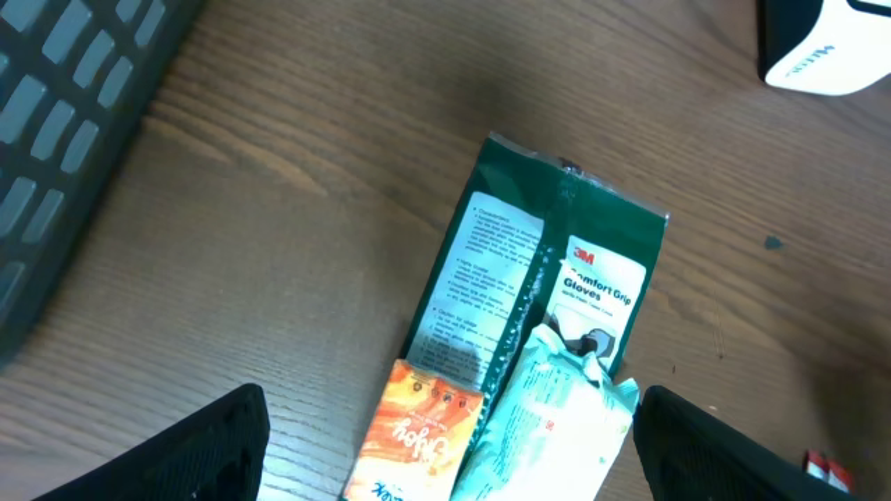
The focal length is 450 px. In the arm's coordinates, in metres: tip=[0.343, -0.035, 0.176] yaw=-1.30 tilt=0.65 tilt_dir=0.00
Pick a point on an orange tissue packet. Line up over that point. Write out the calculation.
Orange tissue packet: pixel (415, 443)
Spot straight below the gripper: (387, 356)
Offset right in the picture ≈ 0.013 m
Offset up in the picture ≈ -0.042 m
Picture right, in the arm's axes = (cos(yaw), sin(yaw)) = (cos(-1.30), sin(-1.30)) = (0.267, -0.964)
Picture up, in the arm's axes = (-sin(yaw), cos(yaw)) = (0.964, 0.267)
Move = offset right × picture right + offset up × picture up = 0.013 × (0.267, -0.964) + (-0.042) × (0.964, 0.267) = (-0.037, -0.024) m
Target = tip + move = (0.343, -0.035) + (-0.037, -0.024) = (0.306, -0.059) m
Distance to move = √((-0.037)² + (-0.024)²) = 0.044 m
Lined up to begin with (within 0.02 m)? 0.044 ≥ 0.02, so no
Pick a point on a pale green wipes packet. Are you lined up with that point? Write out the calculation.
Pale green wipes packet: pixel (558, 426)
Spot straight below the gripper: (387, 356)
Offset right in the picture ≈ 0.092 m
Offset up in the picture ≈ -0.037 m
Picture right, in the arm's axes = (cos(yaw), sin(yaw)) = (cos(-1.30), sin(-1.30)) = (0.267, -0.964)
Picture up, in the arm's axes = (-sin(yaw), cos(yaw)) = (0.964, 0.267)
Move = offset right × picture right + offset up × picture up = 0.092 × (0.267, -0.964) + (-0.037) × (0.964, 0.267) = (-0.011, -0.099) m
Target = tip + move = (0.343, -0.035) + (-0.011, -0.099) = (0.332, -0.134) m
Distance to move = √((-0.011)² + (-0.099)²) = 0.100 m
Lined up (within 0.02 m)? 0.100 ≥ 0.02, so no
